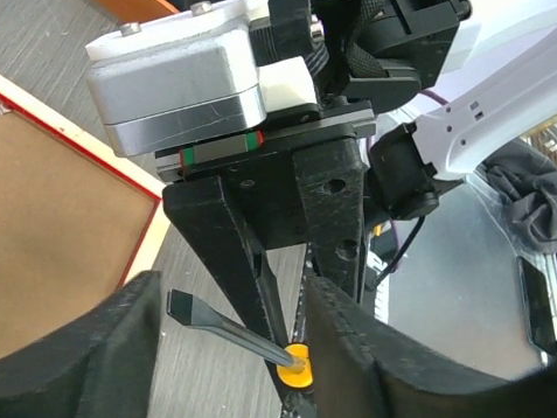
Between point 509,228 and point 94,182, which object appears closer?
point 94,182

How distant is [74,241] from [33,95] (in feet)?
0.452

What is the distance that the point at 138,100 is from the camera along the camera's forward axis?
0.123m

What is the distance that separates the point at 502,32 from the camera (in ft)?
0.907

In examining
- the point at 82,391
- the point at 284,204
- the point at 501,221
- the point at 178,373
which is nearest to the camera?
the point at 82,391

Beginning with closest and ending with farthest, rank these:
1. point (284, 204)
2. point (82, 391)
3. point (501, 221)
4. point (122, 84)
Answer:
point (82, 391), point (122, 84), point (284, 204), point (501, 221)

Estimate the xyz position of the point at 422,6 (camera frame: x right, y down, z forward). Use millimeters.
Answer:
(72, -102, 261)

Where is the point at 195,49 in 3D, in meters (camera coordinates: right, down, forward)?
(-0.020, -0.037, 0.118)

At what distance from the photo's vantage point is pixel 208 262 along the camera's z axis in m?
0.193

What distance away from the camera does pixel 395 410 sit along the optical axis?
61 millimetres

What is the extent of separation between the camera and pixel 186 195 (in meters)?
0.172

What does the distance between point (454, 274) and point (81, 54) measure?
565mm

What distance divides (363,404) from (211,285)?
0.388m

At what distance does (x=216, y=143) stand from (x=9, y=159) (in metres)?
0.264

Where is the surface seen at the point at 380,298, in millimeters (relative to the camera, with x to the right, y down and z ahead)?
(118, 105, 600)

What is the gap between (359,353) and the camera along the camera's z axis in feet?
0.281

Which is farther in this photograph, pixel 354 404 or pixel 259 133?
pixel 259 133

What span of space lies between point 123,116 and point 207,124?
0.021m

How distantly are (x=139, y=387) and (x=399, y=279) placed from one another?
1.856ft

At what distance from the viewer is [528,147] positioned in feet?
3.118

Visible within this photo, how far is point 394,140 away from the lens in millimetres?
529

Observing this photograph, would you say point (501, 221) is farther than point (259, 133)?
Yes

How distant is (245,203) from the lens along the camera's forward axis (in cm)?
19.7
